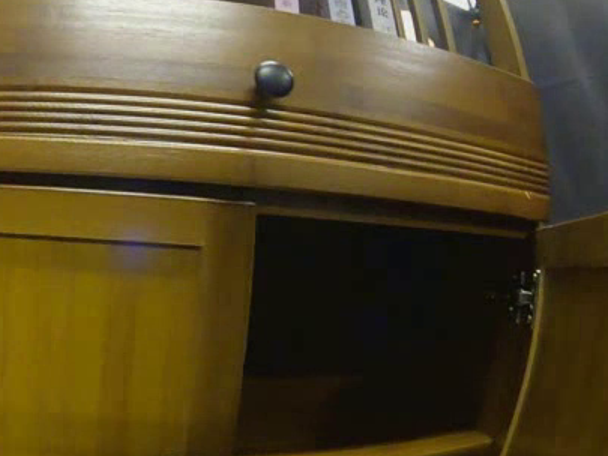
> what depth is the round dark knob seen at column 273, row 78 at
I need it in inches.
11.6
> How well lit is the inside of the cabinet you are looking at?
It is very dark, so almost nothing inside can be made out.
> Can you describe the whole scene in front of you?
I'm looking at a brown wooden cabinet with a curved drawer front that has a dark round knob and horizontal grooves. Below it, the right-hand door stands open onto a dark interior, while the left-hand door is closed. A row of book-like spines shows along the top edge, and a dark grey-blue surface is behind the cabinet on the right.
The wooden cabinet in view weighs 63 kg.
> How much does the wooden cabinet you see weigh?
The wooden cabinet weighs 63 kg.
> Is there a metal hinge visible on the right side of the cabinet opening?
Yes, there is.
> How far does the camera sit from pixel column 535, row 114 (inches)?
16.1
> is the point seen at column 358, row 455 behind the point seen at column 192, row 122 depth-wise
Yes.
